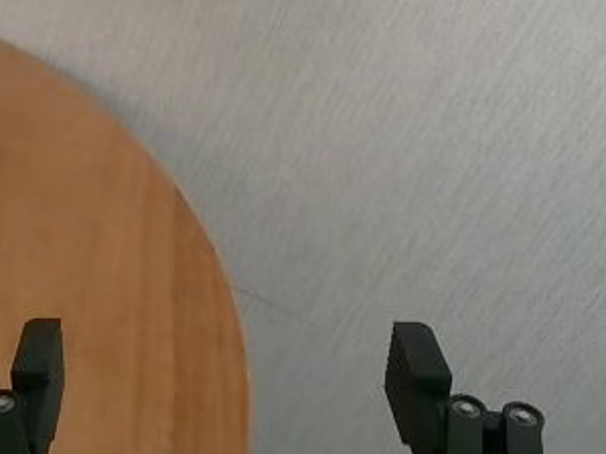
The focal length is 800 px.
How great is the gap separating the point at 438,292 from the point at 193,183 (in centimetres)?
19.6

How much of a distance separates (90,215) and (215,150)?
0.167m

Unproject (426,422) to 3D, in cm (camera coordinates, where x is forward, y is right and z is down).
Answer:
(15.7, 2.2, 3.5)

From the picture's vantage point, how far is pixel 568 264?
59.3 centimetres

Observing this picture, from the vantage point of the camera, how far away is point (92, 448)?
311mm

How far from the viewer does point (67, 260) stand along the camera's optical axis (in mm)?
392

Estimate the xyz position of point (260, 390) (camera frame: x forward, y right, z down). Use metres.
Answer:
(0.680, -0.037, 0.133)

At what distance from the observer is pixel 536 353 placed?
633 mm

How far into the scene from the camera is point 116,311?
0.378 m

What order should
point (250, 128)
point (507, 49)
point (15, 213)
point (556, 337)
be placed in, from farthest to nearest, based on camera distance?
point (556, 337) > point (250, 128) > point (507, 49) > point (15, 213)

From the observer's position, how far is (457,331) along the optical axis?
631 millimetres

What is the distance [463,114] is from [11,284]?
32.0cm

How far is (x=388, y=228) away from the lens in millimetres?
595

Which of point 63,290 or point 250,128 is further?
point 250,128

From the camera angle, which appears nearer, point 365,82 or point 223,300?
point 223,300

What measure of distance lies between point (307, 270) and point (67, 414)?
0.319 meters

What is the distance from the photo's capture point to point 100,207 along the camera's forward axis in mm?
438

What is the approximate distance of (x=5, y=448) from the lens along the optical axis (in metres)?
0.130

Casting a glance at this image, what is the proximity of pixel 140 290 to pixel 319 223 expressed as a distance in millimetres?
225

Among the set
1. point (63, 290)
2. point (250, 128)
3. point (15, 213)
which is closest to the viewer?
point (63, 290)

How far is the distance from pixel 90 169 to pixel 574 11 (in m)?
0.310

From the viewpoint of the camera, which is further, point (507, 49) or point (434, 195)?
point (434, 195)

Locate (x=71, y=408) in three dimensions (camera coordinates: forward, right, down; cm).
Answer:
(32.2, -9.3, 7.3)
